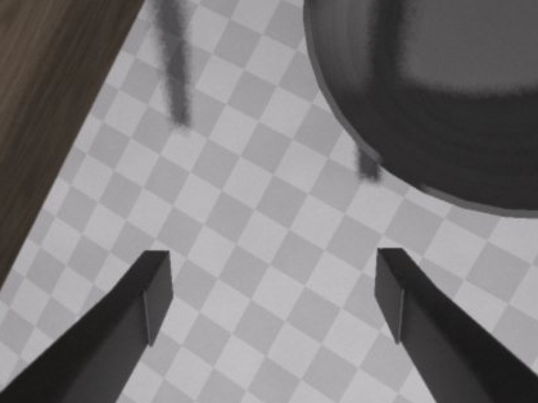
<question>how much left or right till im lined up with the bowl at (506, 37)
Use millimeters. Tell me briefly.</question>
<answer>Close to 105 mm right.</answer>
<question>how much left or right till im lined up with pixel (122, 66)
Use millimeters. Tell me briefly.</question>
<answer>Close to 85 mm left.</answer>
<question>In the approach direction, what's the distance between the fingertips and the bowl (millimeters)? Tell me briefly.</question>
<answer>Approx. 51 mm.</answer>
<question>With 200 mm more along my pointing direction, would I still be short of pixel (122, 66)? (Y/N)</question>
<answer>N.</answer>
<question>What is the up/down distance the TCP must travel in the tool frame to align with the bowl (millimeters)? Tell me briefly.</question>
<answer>Target offset 90 mm up.</answer>
